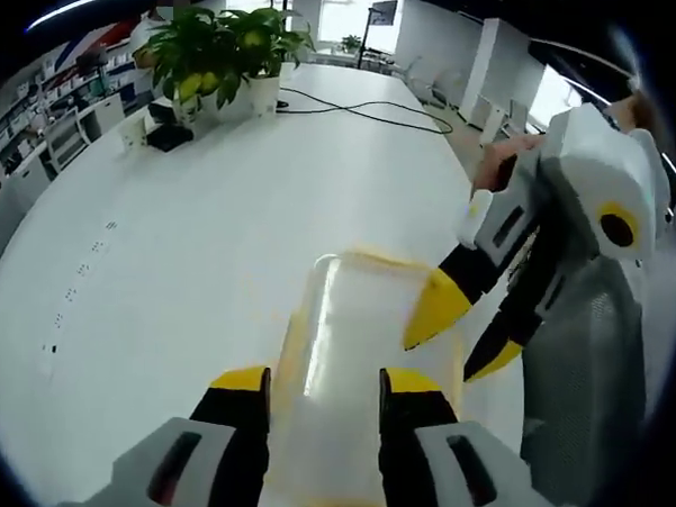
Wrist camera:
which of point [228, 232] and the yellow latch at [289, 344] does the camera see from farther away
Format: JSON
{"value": "point [228, 232]"}
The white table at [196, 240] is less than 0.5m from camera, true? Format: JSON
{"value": true}
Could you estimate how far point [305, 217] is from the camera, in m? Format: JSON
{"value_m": 0.291}
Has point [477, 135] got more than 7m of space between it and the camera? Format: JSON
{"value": false}
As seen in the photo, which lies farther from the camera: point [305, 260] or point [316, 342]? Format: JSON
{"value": "point [305, 260]"}
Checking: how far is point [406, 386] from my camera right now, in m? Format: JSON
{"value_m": 0.085}
